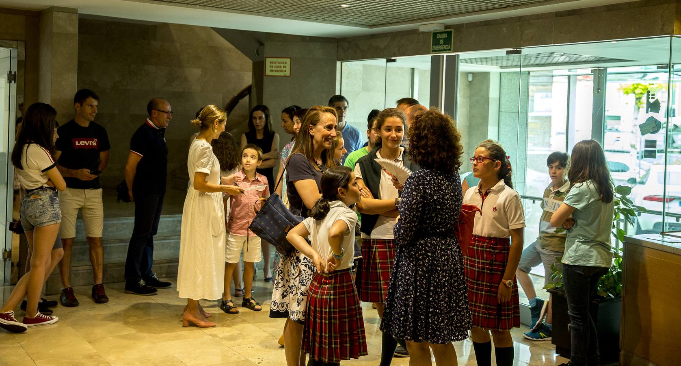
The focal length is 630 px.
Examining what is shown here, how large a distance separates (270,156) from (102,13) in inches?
86.9

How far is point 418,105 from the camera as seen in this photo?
4355 mm

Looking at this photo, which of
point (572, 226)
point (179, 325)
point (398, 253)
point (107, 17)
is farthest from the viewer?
point (107, 17)

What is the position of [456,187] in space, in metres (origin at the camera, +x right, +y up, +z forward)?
(0.58, -0.02, 3.15)

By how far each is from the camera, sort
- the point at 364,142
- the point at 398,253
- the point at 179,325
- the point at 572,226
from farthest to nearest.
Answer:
the point at 364,142, the point at 179,325, the point at 572,226, the point at 398,253

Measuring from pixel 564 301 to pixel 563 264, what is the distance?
1.55 feet

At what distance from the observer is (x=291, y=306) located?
355 cm

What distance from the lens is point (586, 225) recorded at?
4242 millimetres

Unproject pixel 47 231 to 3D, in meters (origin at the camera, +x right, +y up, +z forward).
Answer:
(-2.30, -0.38, 4.95)

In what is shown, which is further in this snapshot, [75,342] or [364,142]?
[364,142]

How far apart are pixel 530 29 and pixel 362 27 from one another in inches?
73.6

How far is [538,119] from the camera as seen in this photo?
544cm

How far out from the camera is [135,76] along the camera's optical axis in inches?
424

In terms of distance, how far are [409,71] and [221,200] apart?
2.65m

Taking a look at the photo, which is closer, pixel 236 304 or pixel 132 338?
pixel 132 338

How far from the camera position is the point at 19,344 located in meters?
4.63

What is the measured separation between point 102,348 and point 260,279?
2.57 metres

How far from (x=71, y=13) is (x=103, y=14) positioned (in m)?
0.36

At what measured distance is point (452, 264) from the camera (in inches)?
124

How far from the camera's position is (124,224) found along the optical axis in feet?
22.5

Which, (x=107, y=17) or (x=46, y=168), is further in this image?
(x=107, y=17)

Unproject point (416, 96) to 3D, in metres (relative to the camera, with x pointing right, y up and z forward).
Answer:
(0.79, 0.91, 6.64)

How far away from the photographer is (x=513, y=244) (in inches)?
143
